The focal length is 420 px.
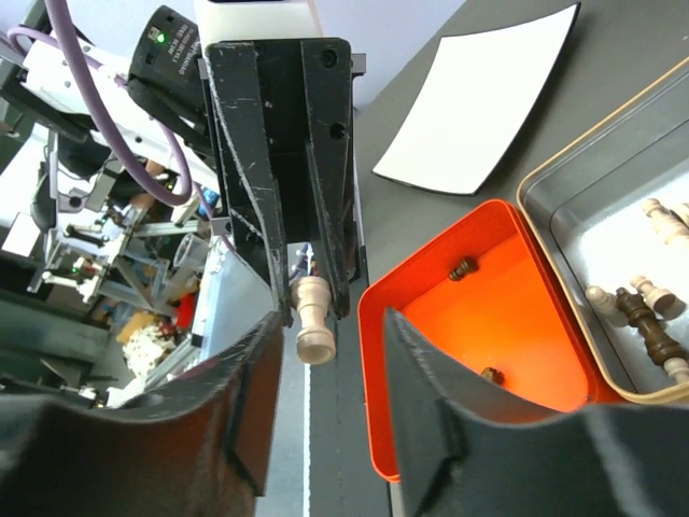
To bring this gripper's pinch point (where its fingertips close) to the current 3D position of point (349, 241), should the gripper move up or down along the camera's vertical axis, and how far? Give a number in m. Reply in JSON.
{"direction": "up", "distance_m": 0.031}

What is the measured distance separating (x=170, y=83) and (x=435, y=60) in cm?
44.1

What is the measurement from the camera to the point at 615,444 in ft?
0.104

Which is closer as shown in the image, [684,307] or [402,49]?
[684,307]

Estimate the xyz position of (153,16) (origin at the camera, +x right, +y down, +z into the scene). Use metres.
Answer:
(-0.110, -0.142, 0.241)

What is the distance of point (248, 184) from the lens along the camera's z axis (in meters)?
0.174

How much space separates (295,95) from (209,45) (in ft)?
0.137

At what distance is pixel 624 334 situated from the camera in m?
0.278

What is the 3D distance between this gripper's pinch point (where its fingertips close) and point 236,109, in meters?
0.100

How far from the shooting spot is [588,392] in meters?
0.234

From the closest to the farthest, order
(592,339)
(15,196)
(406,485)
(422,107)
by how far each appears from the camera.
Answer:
(406,485), (592,339), (422,107), (15,196)

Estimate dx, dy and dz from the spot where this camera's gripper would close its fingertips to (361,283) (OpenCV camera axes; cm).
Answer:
(2.6, 0.8, 39.9)

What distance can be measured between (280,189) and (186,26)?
0.125 m

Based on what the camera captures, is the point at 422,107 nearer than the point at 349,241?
No

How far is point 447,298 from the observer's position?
0.419 meters

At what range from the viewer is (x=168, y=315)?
3.793 meters

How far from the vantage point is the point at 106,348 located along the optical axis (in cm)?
447.0

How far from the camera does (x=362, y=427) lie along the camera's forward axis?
1.444ft

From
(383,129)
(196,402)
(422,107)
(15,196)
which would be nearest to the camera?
(196,402)

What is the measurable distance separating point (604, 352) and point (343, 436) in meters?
0.289

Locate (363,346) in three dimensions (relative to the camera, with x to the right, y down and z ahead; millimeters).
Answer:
(18, 82, 410)

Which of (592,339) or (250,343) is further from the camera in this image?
(592,339)

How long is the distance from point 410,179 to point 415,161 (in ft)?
0.099

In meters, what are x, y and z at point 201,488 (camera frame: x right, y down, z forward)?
(-0.020, 0.033, 0.060)

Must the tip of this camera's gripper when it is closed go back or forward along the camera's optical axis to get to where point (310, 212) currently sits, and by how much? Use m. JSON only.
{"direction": "forward", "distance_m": 0.062}

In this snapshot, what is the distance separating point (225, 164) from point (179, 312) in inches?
155.90

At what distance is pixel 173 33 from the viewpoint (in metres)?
0.247
